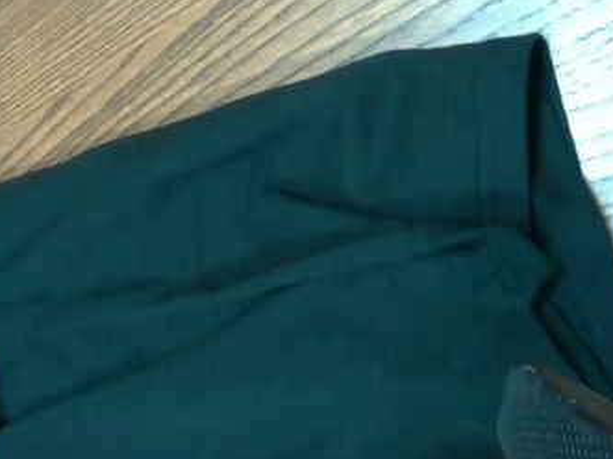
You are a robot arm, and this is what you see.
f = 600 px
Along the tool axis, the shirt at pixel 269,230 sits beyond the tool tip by 18.7 cm.
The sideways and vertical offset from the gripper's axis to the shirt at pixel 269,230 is 1.1 cm right and 7.8 cm down.
